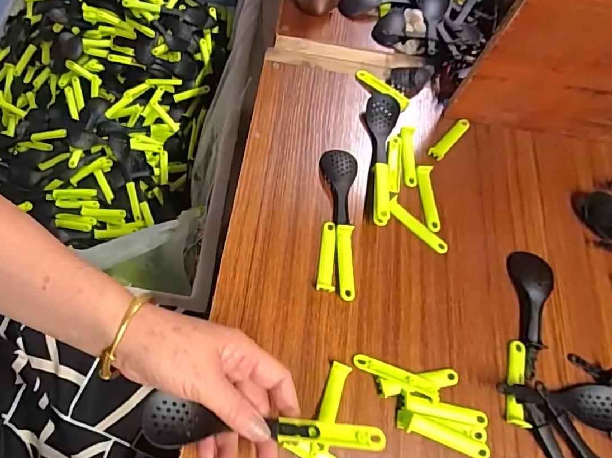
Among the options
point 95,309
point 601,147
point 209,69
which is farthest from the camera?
point 209,69

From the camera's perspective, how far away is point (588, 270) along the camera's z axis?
513 millimetres

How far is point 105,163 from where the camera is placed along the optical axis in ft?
2.601

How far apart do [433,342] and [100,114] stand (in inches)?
28.46

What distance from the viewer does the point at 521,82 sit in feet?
1.724

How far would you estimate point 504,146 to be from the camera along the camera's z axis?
575mm

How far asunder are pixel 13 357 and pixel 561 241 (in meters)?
0.579

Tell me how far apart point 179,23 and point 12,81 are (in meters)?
0.384

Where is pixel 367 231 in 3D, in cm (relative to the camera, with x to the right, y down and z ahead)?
(6.0, 0.2, 47.8)

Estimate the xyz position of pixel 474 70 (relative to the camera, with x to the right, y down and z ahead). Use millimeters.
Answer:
(179, -174, 512)

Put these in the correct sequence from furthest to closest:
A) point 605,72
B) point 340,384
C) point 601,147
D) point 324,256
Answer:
1. point 601,147
2. point 605,72
3. point 324,256
4. point 340,384

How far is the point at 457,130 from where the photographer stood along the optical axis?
0.568 metres

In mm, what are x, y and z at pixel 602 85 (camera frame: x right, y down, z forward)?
(314, -156, 531)

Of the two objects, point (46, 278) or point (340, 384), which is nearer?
point (46, 278)

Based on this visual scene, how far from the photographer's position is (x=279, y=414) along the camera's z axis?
0.341 metres

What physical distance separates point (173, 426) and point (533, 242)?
413 mm

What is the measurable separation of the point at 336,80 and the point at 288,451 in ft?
1.413

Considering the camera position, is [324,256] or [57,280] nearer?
[57,280]

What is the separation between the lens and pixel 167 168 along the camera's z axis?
841 millimetres

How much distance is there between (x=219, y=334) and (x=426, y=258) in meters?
0.250

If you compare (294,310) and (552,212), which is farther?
(552,212)

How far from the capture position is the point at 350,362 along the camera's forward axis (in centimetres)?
41.8

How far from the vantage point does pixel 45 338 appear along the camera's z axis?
16.48 inches
